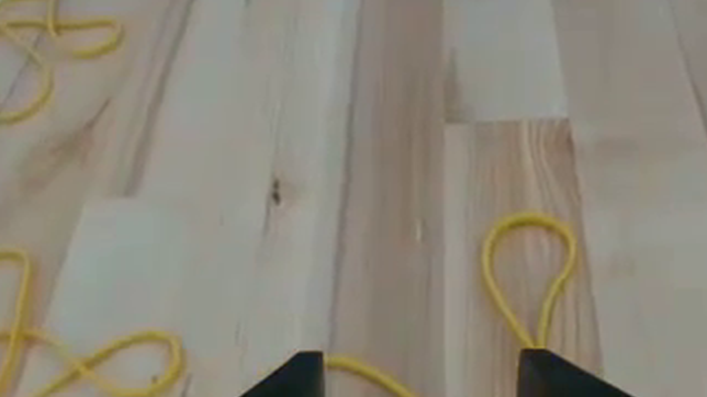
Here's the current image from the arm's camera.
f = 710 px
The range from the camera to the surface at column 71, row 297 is 23.6 centimetres.
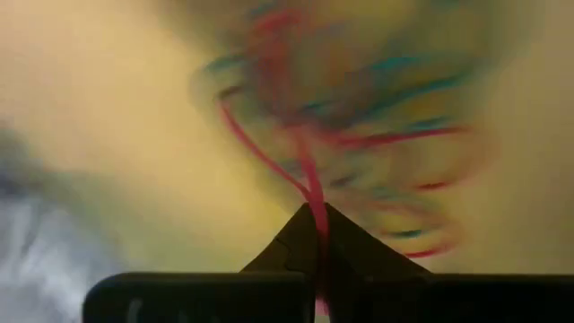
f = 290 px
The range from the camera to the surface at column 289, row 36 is 10.1 centimetres.
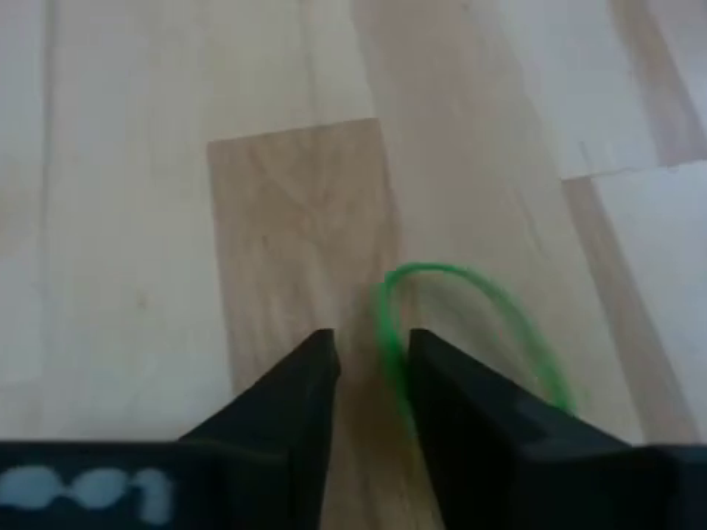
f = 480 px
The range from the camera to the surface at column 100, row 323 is 10.2 centimetres.
